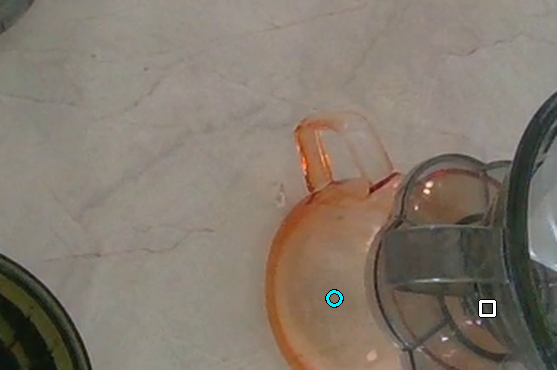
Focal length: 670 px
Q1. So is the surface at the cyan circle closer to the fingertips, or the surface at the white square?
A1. surface at the white square

